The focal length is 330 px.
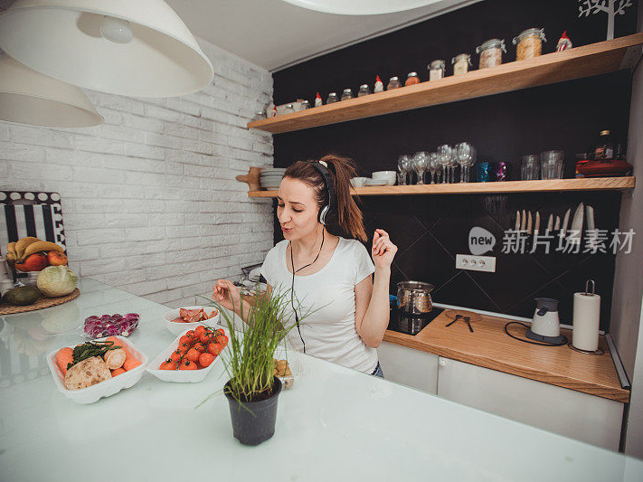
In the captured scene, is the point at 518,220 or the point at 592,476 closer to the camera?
the point at 592,476

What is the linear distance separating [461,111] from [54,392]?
7.59ft

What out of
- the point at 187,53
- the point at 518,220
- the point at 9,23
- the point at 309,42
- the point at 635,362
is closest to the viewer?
the point at 9,23

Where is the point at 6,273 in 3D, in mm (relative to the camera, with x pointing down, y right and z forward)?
(147, -1426, 1424)

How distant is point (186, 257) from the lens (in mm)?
2397

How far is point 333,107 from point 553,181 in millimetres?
1331

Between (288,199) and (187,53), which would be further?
(288,199)

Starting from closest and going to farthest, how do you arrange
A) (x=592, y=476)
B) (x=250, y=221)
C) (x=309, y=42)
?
(x=592, y=476) → (x=309, y=42) → (x=250, y=221)

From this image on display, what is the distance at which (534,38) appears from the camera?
1.62 metres

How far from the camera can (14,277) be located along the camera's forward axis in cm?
147

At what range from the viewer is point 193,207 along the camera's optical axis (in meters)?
2.42

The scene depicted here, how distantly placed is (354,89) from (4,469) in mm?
2650

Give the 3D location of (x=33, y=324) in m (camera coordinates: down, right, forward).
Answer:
(0.29, -1.01, 1.11)

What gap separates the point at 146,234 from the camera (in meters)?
2.15

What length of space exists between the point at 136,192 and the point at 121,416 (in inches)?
69.5

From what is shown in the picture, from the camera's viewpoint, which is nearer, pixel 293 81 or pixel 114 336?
pixel 114 336

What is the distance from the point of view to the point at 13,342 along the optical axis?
947 mm

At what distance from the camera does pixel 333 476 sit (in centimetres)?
52

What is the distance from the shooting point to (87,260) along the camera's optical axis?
185cm

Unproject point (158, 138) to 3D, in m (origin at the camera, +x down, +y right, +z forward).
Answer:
(-0.69, -1.10, 2.17)

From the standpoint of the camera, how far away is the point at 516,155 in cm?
194

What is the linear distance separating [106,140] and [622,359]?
9.17ft

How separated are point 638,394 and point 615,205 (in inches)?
36.0
